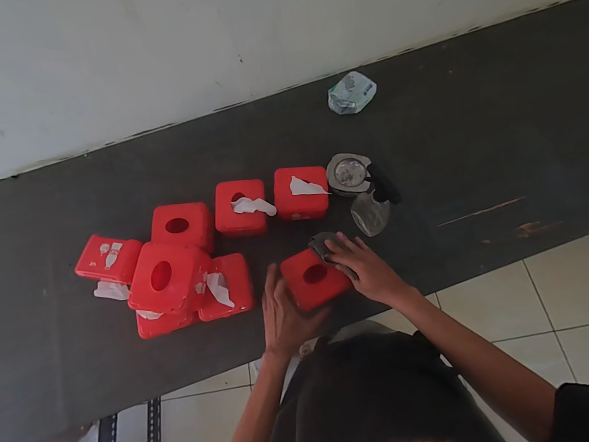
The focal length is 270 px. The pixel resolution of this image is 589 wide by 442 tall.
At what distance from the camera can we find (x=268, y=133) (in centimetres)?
79.7

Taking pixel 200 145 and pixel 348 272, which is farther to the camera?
pixel 200 145

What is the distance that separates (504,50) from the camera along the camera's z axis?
79.7 cm

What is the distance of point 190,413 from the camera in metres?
1.26

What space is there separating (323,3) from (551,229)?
2.688ft

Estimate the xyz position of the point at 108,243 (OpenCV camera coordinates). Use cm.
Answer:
(-41.2, 5.0, 59.9)

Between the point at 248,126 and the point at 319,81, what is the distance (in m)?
0.27

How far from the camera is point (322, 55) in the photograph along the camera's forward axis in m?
0.81

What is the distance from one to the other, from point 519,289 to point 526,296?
4.1cm

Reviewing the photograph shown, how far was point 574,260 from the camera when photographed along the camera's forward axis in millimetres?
1398

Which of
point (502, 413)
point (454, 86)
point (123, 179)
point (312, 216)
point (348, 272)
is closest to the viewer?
point (502, 413)

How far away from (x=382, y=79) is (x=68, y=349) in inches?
43.97

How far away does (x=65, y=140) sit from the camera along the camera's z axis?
75.8 cm

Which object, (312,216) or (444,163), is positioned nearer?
(312,216)

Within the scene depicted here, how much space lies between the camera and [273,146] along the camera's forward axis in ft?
2.63

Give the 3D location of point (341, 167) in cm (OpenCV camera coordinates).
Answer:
(12.4, -14.2, 71.5)

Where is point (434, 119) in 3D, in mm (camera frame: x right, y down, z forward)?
(448, -325, 861)

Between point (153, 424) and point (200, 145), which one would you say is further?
point (153, 424)

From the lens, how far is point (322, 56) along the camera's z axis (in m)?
0.81

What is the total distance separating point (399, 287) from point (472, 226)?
35.0 cm

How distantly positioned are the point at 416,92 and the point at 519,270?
1.06 metres

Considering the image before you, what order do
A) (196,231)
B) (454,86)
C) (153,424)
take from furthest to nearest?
(153,424), (454,86), (196,231)

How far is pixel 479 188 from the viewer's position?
32.10 inches
